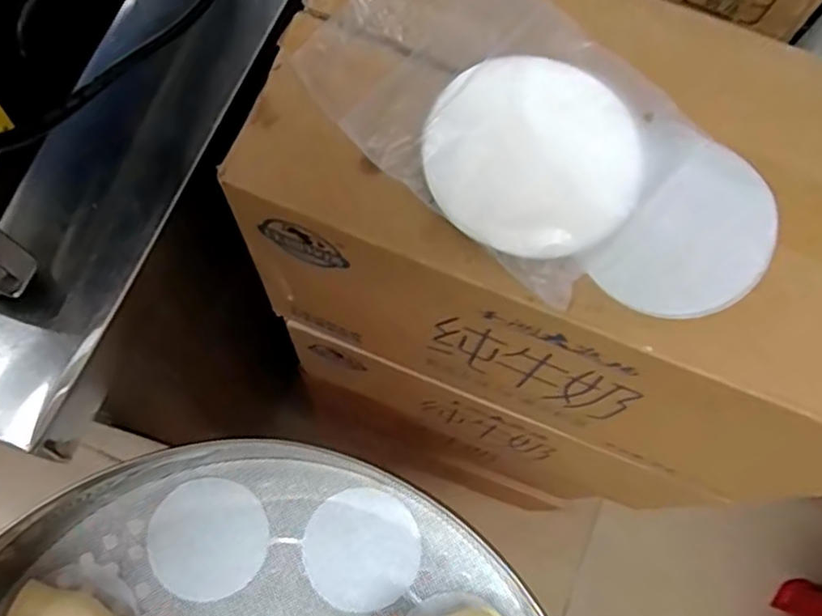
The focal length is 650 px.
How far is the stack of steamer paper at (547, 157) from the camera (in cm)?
31.2
